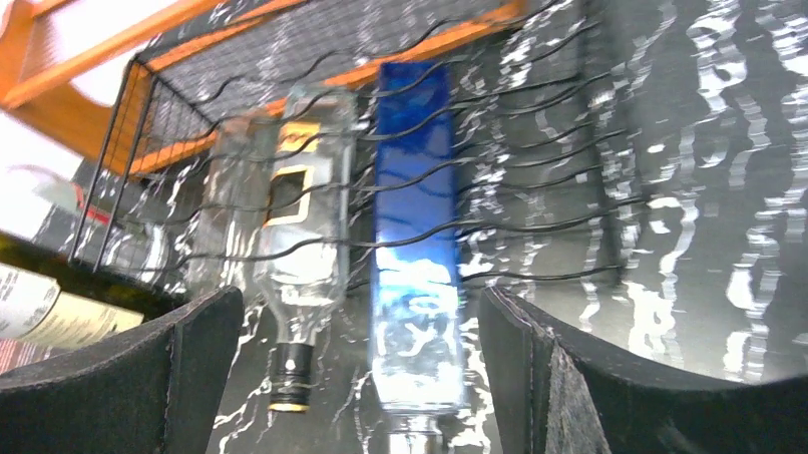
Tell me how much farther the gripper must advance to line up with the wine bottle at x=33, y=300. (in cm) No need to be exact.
9
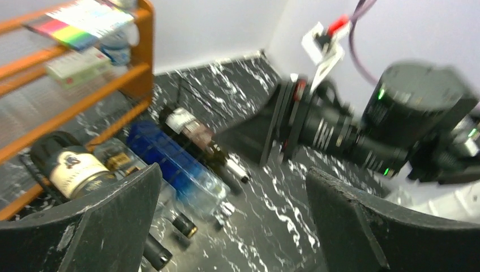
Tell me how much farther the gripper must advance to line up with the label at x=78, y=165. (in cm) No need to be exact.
13
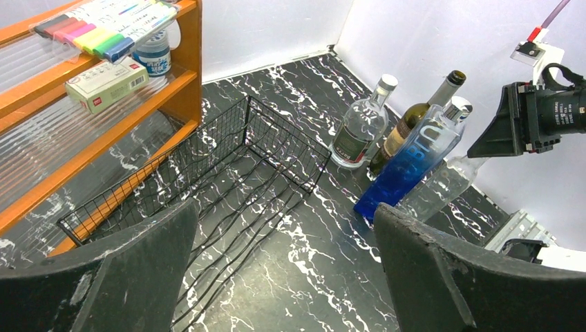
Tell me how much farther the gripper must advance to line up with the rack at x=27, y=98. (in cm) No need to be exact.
16
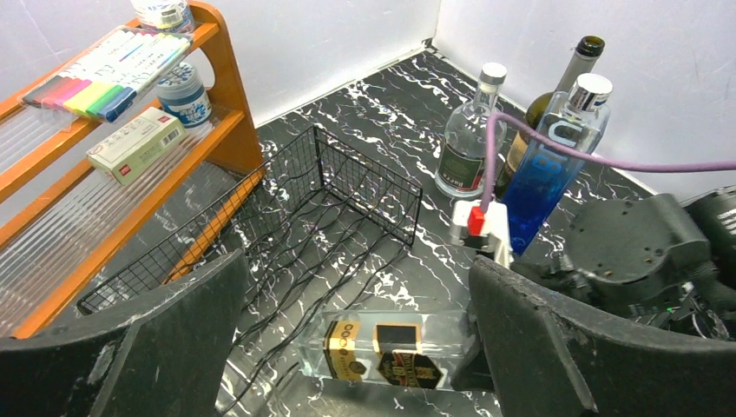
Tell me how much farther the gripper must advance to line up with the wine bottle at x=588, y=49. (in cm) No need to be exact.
34
